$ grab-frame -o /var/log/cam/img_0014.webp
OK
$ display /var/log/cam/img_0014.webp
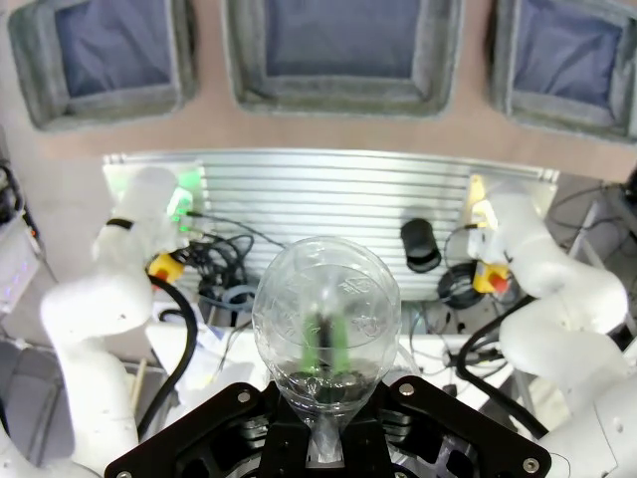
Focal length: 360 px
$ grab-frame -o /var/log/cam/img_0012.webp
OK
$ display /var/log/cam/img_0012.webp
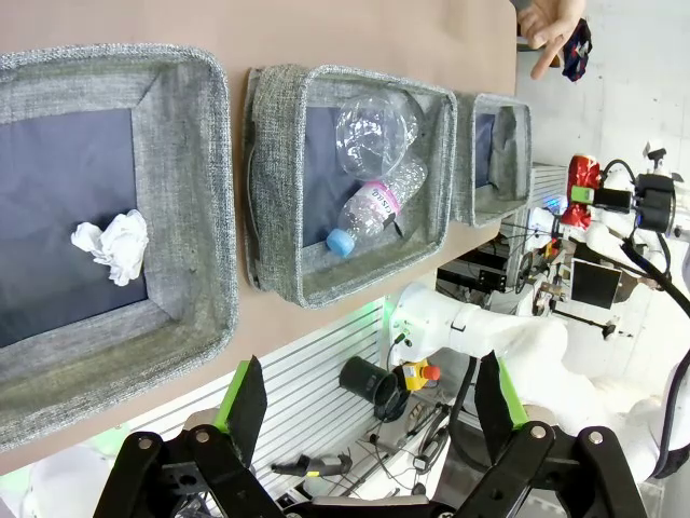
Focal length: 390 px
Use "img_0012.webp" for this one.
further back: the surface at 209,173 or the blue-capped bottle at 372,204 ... the blue-capped bottle at 372,204
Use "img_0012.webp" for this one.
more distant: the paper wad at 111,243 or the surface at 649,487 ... the surface at 649,487
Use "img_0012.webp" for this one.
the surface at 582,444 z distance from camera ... 0.085 meters
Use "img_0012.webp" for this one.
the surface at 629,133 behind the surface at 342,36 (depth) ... 2.077 meters
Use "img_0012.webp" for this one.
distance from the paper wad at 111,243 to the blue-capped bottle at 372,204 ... 0.292 meters
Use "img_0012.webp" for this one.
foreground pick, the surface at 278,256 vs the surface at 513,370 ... the surface at 278,256
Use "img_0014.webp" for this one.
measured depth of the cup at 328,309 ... 0.105 meters
